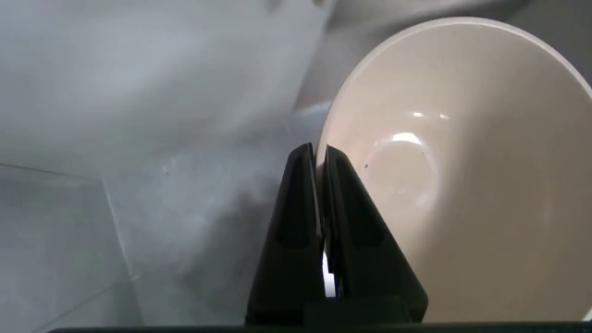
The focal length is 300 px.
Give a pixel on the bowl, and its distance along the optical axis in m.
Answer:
[454,158], 0.172 m

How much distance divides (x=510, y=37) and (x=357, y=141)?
3.06 inches

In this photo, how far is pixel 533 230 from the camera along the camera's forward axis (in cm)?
15.2

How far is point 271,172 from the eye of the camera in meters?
0.723

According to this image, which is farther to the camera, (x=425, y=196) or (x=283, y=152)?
(x=283, y=152)

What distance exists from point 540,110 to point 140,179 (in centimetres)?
70.2

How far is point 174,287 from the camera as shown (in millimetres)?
671

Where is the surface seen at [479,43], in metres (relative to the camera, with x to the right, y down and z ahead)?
(0.081, -0.056, 0.131)

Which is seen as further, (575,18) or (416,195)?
(575,18)

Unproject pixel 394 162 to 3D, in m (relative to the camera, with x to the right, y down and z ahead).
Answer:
(0.056, -0.005, 0.170)

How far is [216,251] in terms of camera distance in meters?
0.692

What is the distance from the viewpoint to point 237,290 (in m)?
0.701

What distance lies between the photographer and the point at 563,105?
0.140 meters

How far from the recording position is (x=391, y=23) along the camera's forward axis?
370 mm

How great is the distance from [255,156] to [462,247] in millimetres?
589

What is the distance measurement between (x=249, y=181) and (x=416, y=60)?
604 mm

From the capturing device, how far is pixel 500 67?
0.461 feet

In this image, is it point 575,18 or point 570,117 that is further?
point 575,18
